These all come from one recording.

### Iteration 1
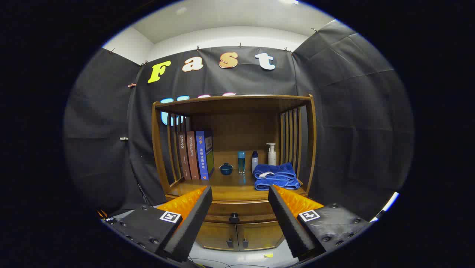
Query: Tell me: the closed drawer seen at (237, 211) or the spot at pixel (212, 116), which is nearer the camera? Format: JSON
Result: {"estimate": "closed drawer seen at (237, 211)"}
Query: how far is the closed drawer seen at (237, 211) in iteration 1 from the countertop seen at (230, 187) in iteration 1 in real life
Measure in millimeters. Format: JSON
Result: {"estimate_mm": 124}
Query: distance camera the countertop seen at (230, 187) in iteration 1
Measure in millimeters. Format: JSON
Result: {"estimate_mm": 469}

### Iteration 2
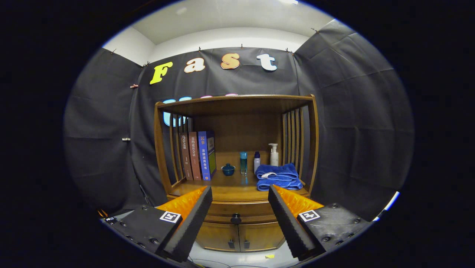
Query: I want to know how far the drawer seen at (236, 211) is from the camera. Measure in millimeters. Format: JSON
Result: {"estimate_mm": 368}
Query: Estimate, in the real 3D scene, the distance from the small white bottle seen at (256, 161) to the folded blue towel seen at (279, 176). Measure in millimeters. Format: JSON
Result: {"estimate_mm": 190}
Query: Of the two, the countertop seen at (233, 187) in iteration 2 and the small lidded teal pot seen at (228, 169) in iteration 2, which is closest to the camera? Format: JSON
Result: {"estimate": "countertop"}

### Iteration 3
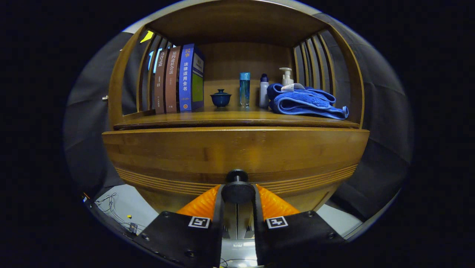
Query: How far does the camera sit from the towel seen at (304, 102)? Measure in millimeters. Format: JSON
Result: {"estimate_mm": 203}

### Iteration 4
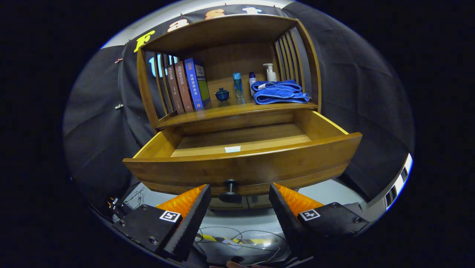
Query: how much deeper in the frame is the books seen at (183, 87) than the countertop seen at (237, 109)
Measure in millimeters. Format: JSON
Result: {"estimate_mm": 77}
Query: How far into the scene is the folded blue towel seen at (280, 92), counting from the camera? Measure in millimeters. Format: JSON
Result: {"estimate_mm": 335}
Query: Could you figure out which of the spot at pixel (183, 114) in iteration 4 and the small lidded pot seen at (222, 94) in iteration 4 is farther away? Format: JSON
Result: {"estimate": "small lidded pot seen at (222, 94) in iteration 4"}
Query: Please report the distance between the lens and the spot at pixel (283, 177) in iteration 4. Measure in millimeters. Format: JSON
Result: {"estimate_mm": 173}

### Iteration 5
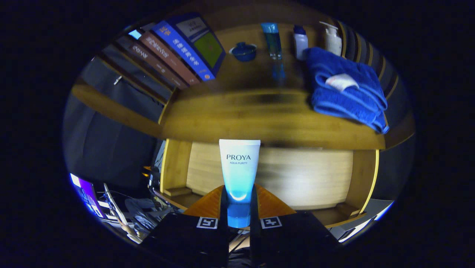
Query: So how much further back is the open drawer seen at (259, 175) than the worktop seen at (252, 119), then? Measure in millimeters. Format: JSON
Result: {"estimate_mm": 71}
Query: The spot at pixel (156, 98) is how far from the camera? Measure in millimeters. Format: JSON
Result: {"estimate_mm": 243}
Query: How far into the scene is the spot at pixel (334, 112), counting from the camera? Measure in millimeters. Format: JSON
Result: {"estimate_mm": 157}
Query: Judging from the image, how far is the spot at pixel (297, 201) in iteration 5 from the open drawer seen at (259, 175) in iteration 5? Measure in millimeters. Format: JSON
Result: {"estimate_mm": 128}
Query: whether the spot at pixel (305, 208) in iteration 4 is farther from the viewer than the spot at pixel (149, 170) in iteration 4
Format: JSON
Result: {"estimate": false}
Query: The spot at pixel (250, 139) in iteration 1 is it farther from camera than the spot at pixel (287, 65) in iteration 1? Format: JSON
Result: {"estimate": false}
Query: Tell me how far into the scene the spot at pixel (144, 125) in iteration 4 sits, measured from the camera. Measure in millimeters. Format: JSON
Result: {"estimate_mm": 985}
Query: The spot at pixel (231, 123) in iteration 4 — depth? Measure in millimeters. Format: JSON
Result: {"estimate_mm": 475}
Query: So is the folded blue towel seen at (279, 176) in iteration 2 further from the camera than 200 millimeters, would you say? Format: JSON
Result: {"estimate": true}
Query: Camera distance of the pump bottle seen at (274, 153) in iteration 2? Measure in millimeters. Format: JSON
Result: {"estimate_mm": 612}
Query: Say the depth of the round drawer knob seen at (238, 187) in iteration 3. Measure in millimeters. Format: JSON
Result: {"estimate_mm": 120}
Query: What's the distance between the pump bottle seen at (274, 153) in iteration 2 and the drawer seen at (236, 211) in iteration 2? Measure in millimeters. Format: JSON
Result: {"estimate_mm": 375}
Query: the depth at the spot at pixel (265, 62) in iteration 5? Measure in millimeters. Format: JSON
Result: {"estimate_mm": 253}
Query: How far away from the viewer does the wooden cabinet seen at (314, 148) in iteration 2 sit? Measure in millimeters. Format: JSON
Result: {"estimate_mm": 356}
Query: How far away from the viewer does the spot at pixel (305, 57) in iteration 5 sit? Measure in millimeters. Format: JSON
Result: {"estimate_mm": 198}
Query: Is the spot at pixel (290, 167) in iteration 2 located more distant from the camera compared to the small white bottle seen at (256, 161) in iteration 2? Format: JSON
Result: {"estimate": false}
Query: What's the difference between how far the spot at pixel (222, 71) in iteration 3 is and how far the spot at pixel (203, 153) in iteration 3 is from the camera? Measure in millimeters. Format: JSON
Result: {"estimate_mm": 276}
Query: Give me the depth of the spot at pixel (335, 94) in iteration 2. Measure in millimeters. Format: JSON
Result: {"estimate_mm": 680}
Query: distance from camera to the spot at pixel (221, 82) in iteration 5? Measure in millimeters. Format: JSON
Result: {"estimate_mm": 269}
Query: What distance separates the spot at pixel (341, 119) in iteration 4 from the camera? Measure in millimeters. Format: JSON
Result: {"estimate_mm": 660}
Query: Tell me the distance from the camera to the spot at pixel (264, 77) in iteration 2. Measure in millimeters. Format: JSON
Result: {"estimate_mm": 987}
